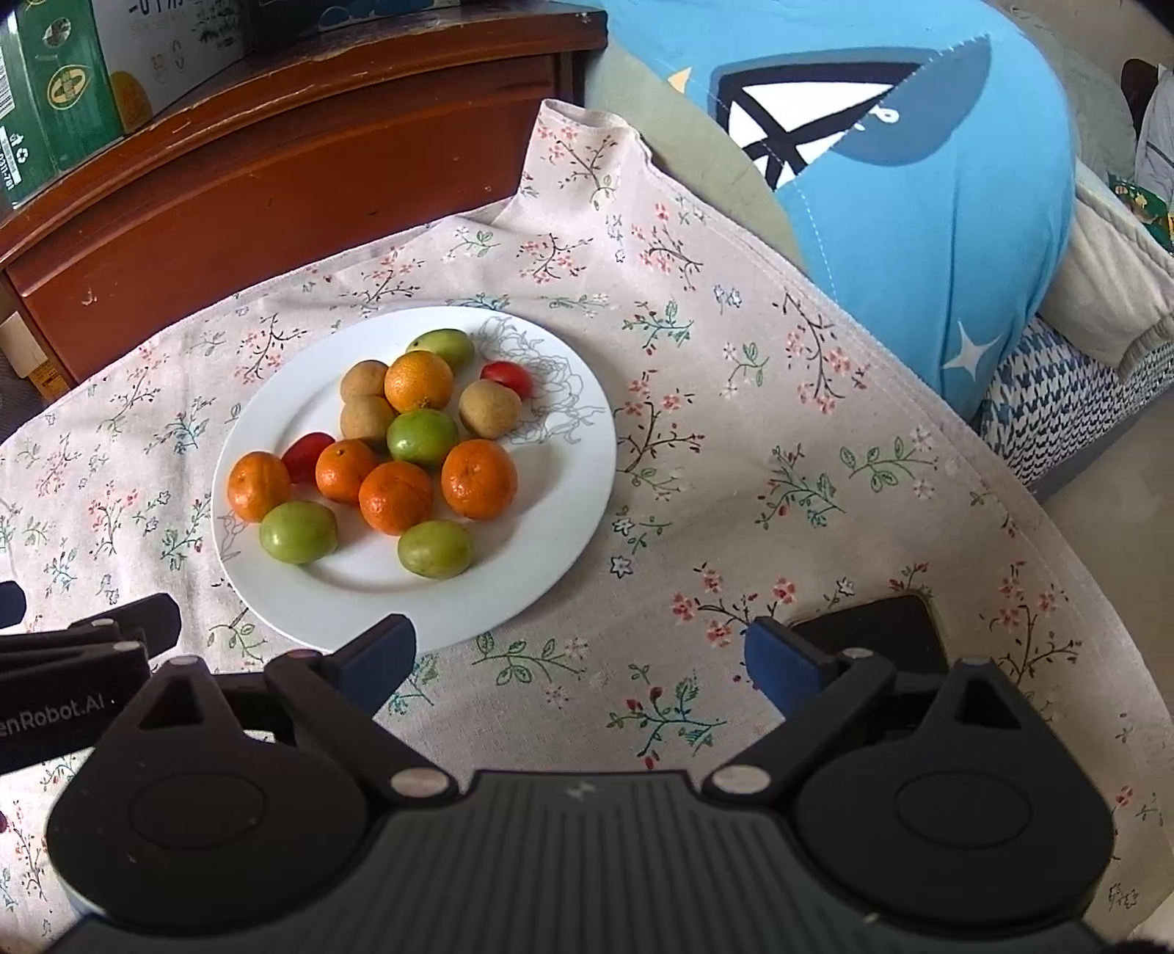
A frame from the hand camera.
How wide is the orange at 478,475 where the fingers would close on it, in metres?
0.033
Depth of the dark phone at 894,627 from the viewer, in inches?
7.8
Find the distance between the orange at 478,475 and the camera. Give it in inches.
8.7
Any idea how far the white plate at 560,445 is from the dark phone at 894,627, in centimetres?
17.3
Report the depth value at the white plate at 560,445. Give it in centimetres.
25.6
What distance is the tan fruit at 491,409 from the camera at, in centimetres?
24.8
